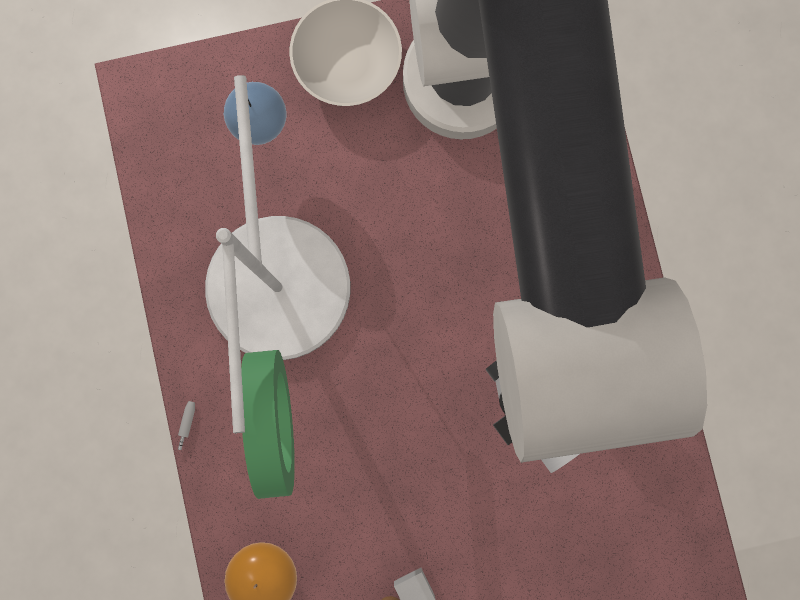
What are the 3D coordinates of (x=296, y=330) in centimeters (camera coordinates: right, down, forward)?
(-10.4, 3.1, 100.5)

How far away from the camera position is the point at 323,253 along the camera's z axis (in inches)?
39.87

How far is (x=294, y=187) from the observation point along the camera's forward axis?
3.392 feet

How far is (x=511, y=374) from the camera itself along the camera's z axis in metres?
0.560

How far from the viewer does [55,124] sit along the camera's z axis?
1.733m

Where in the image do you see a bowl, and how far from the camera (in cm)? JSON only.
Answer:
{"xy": [345, 51], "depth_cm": 104.5}

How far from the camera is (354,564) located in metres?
0.994

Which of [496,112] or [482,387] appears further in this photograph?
[482,387]

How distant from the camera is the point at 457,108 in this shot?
39.64 inches

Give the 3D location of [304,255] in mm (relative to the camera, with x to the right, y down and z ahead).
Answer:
(-97, -45, 1012)

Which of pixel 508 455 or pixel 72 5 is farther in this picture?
pixel 72 5

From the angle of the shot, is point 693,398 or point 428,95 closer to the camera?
point 693,398

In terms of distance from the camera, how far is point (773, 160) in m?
1.728

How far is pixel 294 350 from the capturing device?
1002mm

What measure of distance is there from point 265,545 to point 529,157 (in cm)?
55.3

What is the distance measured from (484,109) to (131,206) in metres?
0.376

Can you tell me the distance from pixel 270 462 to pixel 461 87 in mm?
428

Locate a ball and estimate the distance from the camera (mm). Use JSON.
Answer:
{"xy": [260, 113], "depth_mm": 933}

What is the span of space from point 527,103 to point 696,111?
1292 millimetres
